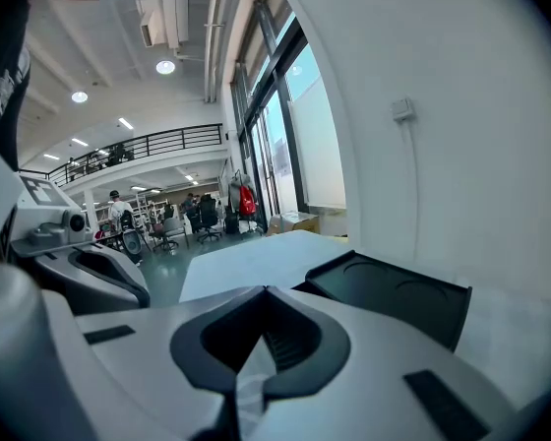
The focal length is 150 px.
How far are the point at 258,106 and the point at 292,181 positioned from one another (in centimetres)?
162.3

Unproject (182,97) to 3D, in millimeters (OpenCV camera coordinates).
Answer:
(-3216, -4287, 3681)

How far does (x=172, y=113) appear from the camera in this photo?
3.727 m

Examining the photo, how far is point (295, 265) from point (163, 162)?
216.64 inches

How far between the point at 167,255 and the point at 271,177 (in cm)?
288.3

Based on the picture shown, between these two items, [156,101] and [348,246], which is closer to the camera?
[348,246]

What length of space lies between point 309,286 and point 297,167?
1689 millimetres

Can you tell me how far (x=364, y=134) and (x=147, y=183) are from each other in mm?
6385

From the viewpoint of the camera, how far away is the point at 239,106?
340.9 cm

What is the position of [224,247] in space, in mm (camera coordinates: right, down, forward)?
(-1051, 569, 2958)

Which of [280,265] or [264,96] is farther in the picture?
[264,96]

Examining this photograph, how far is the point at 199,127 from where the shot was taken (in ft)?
13.642

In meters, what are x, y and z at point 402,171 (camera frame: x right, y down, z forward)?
(0.528, -0.195, 0.490)

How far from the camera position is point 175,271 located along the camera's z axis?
2.155m

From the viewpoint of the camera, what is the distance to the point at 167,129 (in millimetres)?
3786

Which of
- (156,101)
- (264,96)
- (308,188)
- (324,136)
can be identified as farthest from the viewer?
(156,101)

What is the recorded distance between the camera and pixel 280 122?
1.846 metres

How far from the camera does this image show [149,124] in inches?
137.50

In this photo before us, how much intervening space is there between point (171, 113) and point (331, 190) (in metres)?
5.787

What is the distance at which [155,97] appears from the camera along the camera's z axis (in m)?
3.302

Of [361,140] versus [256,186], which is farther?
[256,186]

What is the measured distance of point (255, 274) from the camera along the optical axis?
1.474 ft

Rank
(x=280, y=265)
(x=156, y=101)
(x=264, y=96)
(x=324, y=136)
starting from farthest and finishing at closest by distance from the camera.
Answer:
(x=156, y=101) > (x=264, y=96) > (x=324, y=136) > (x=280, y=265)
